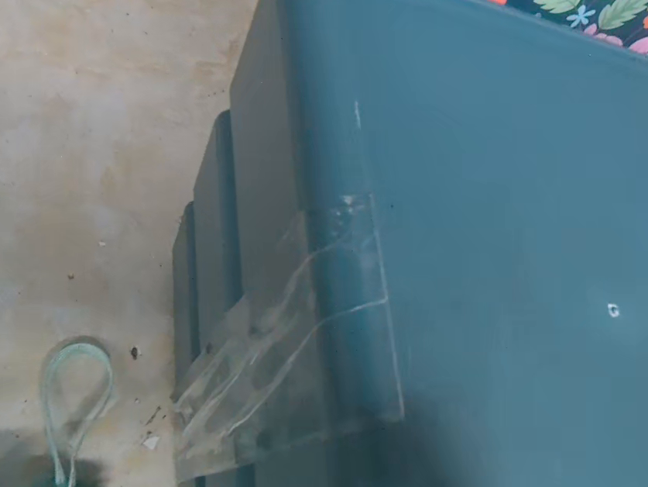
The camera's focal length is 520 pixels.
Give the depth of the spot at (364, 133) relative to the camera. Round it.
The z-distance from the camera to the spot at (364, 133) is 13 centimetres.
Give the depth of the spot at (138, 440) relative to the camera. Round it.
The z-distance from the camera to the spot at (138, 440) is 29 centimetres.
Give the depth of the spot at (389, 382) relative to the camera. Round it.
The z-distance from the camera to the spot at (389, 382) is 10 centimetres.
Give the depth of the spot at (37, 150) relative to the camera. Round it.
The z-distance from the camera to the spot at (37, 150) is 33 centimetres.
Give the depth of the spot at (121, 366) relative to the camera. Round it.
The z-distance from the camera to the spot at (121, 366) is 30 centimetres.
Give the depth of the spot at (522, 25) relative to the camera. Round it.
The z-distance from the camera to the spot at (522, 25) is 17 centimetres.
